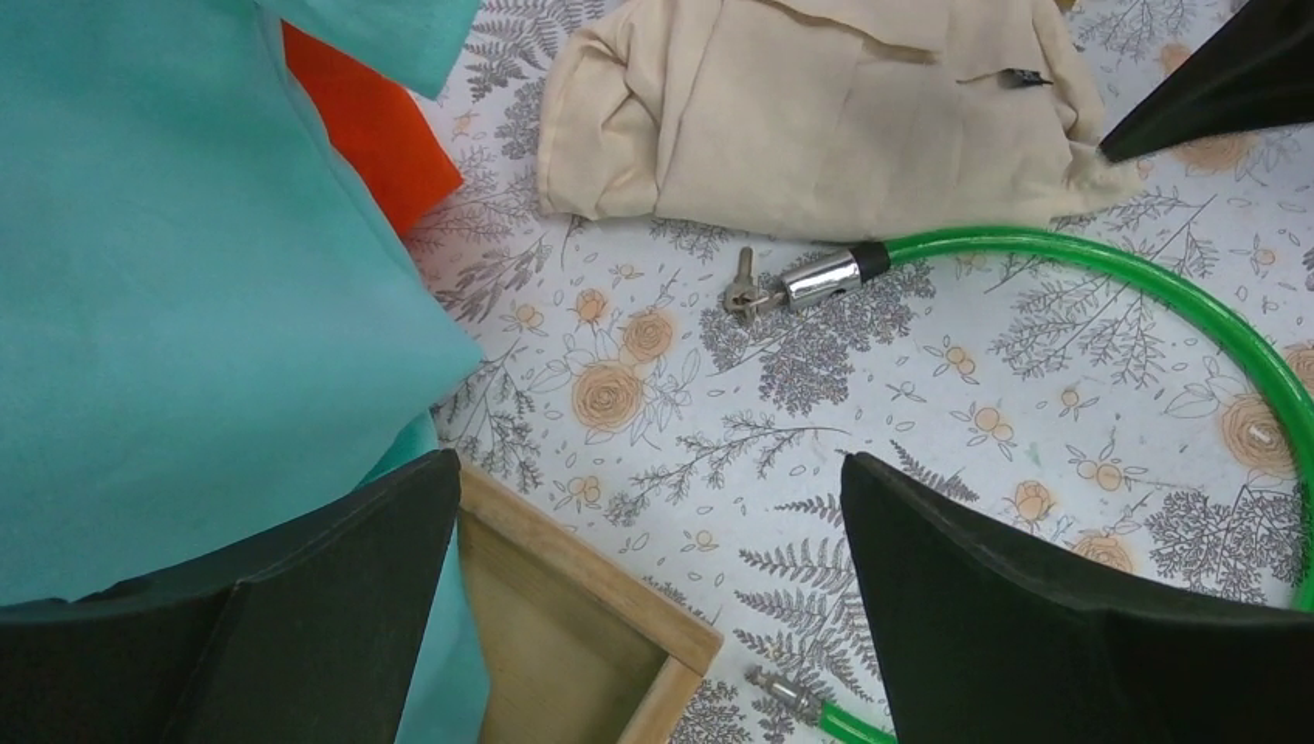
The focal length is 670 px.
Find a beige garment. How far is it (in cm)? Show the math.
Pixel: (818, 120)
Edge pixels: (543, 120), (1100, 120)
Size in the image = 1100 − 543 = 557 px
Real size ≈ 30.4 cm
Distance from the camera = focal length × real size ÷ size in the image = 670 × 30.4 ÷ 557 = 36.6 cm
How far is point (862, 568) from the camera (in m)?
0.135
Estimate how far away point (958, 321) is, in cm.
35.6
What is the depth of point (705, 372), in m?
0.364
